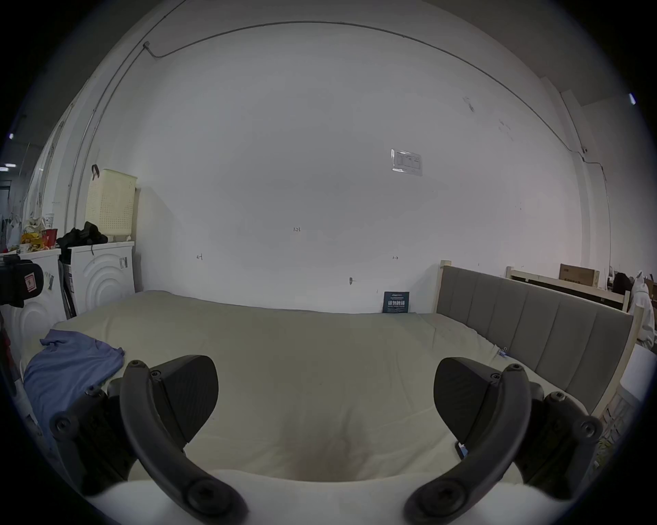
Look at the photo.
Find the distance between the surface at (253, 228) and the camera. I need it in m. A rough figure will do. Just the number.
1.09
Find the distance between the surface at (204, 390) and the camera. I need it in m. A rough figure will do. Just the number.
0.06
Find the distance between the surface at (325, 332) and the camera. I need it in m. A rough figure will do. Just the number.
0.82
Find the distance between the surface at (240, 335) and the camera. I need it in m. A rough figure will do. Just the number.
0.70
Find the distance between the surface at (299, 163) and the camera. I need it in m. A rough figure will do. Just the number.
1.07
Find the distance between the surface at (404, 234) and the camera. I need it in m. A rough figure will do. Just the number.
1.15
Let me check the distance from the surface at (299, 163) to the surface at (325, 332). I need it in m. A rough figure will do. Just the number.
0.95
0.69 m — is the surface at (450, 145) closer than that to the camera? Reply YES or NO.
NO
